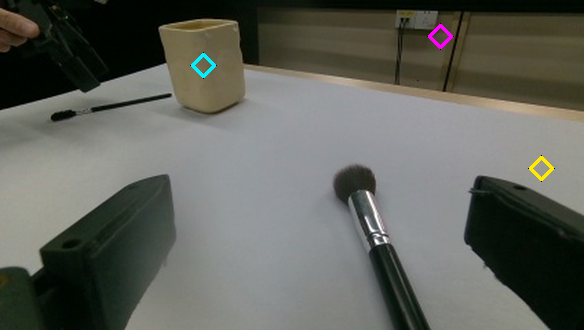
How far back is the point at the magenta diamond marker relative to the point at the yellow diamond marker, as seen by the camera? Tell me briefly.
The point at the magenta diamond marker is farther by 102.6 cm.
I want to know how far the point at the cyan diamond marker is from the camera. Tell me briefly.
The depth is 36.9 cm.
